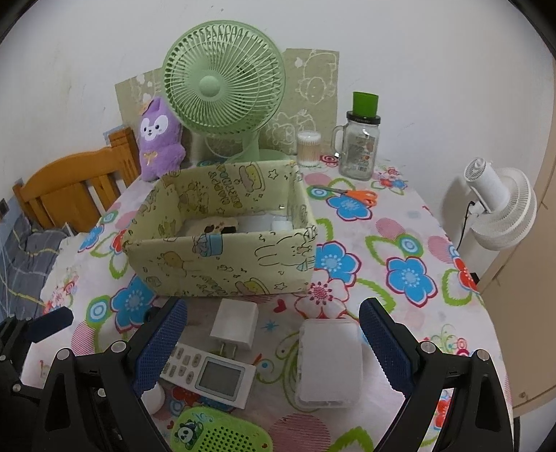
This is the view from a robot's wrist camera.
Comparing point (x=410, y=110) with the white case at (x=329, y=363), the nearer to the camera is the white case at (x=329, y=363).
Point (x=144, y=220) lies at a distance from the white case at (x=329, y=363) of about 0.249 m.
Of the pair point (x=348, y=228) and point (x=394, y=91), the one farther out is point (x=394, y=91).
From the look of it, point (x=244, y=165) is 0.307 m from the camera.
Between point (x=329, y=113) and point (x=144, y=220), the one more in the foreground is point (x=144, y=220).
